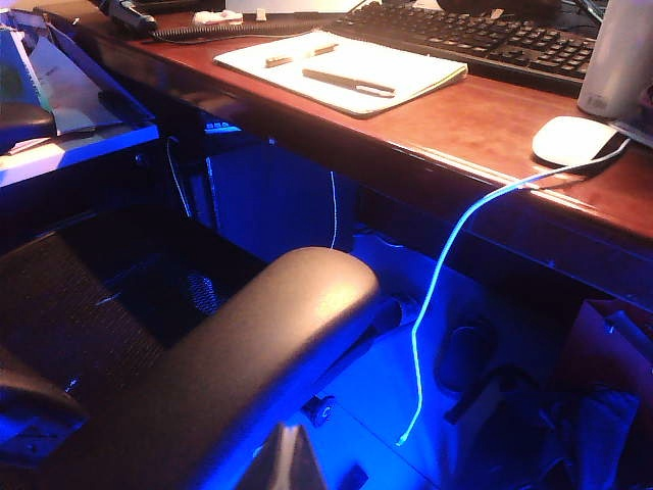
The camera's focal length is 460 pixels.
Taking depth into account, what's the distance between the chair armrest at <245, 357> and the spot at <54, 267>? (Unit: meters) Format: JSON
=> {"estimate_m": 0.540}
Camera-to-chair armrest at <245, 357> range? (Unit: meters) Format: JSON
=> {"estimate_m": 0.323}
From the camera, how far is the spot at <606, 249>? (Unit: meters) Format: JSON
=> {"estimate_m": 0.367}
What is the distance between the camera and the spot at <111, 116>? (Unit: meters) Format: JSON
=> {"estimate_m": 0.875}
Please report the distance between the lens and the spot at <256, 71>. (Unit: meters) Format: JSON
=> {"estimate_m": 0.616}
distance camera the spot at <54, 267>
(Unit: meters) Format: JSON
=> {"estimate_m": 0.715}
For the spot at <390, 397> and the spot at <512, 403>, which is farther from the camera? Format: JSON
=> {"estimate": "spot at <390, 397>"}
